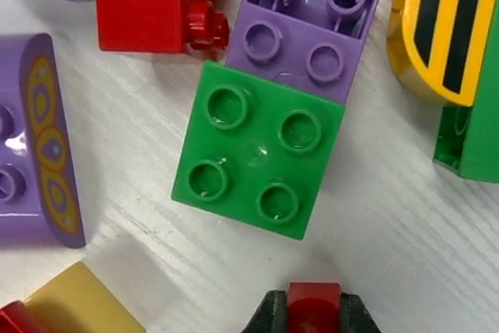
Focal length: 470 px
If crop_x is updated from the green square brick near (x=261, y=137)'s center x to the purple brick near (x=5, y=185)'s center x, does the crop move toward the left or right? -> left
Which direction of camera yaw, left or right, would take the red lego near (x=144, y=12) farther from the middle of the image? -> right
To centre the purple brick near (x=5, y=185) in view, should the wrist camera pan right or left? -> left
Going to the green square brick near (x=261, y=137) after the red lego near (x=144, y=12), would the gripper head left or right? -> right
